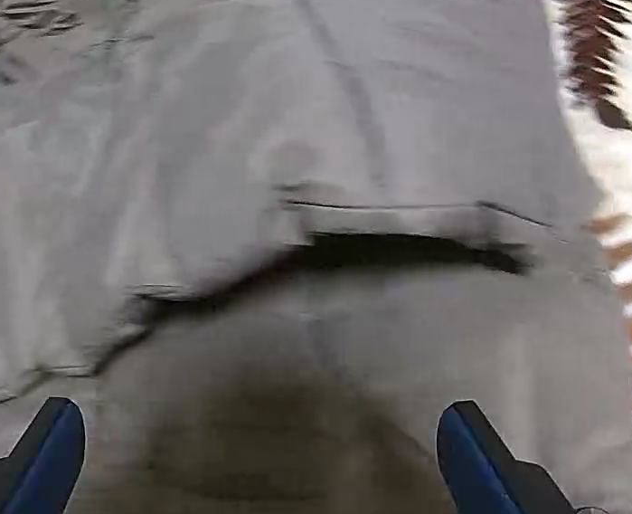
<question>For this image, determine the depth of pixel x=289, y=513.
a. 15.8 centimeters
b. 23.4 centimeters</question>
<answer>a</answer>
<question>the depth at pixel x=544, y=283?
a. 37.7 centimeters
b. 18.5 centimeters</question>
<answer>b</answer>
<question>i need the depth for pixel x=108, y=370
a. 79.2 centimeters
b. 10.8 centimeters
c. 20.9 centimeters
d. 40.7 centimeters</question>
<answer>c</answer>
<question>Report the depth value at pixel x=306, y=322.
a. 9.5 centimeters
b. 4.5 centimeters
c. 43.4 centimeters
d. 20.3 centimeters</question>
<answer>d</answer>
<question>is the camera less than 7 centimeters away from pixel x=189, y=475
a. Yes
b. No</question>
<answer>b</answer>
